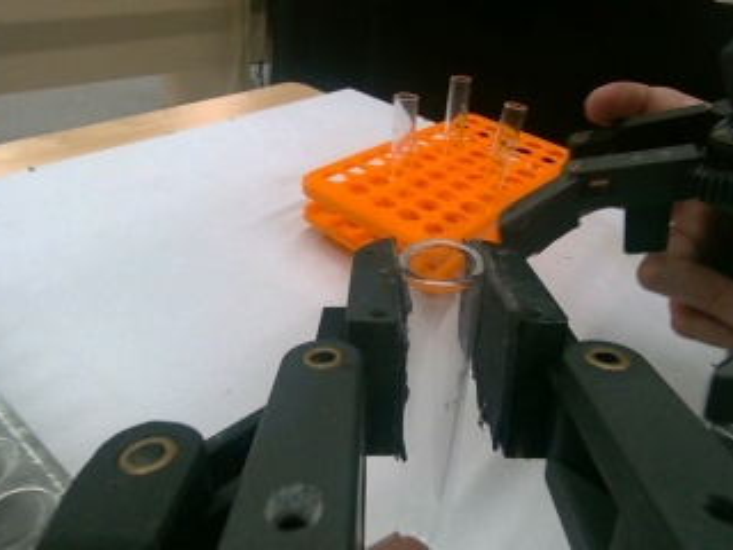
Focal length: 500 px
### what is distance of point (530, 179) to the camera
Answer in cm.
39.7cm

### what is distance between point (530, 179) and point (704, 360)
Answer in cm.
17.9cm

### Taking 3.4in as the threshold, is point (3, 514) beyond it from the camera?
yes

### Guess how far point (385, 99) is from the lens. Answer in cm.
142.0cm

